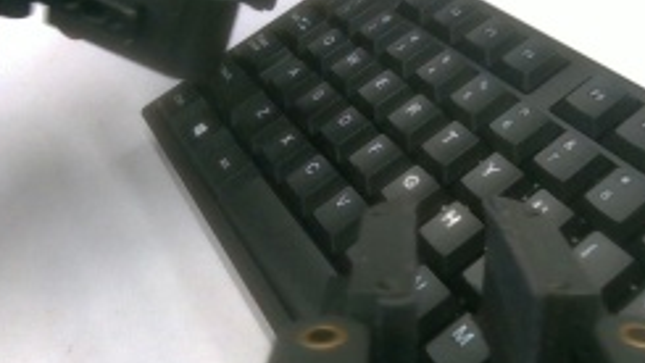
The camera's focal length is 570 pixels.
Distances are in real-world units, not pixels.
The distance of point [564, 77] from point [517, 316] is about 4.6 inches.
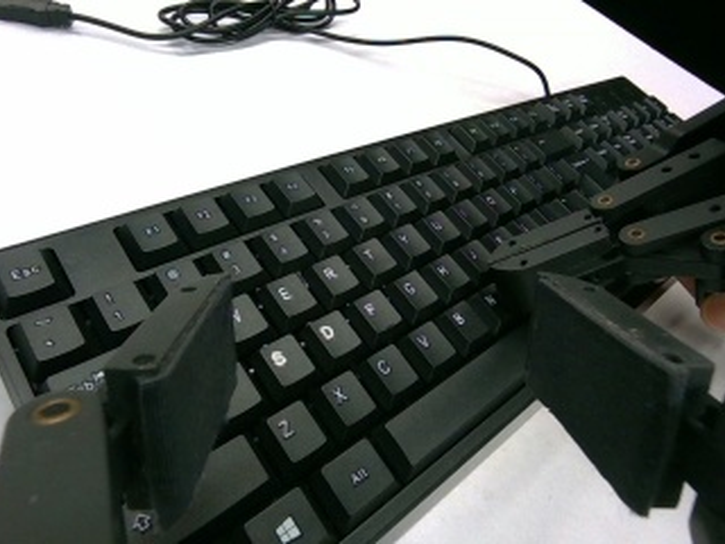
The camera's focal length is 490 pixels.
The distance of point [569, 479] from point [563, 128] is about 7.9 inches.
